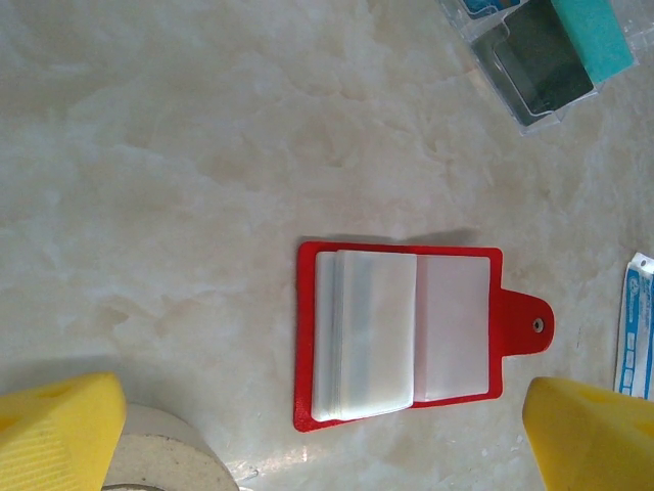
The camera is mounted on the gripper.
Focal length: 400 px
Based on the image, should the gripper go left or right to retreat from the teal-and-black card at <553, 51>?

left

To be placed on the card holder at <399, 339>, does the teal-and-black card at <553, 51> have to go down or up in the frame?

down

left or right: which way does the card holder at <399, 339> go to reach the teal-and-black card at <553, 51>?

right

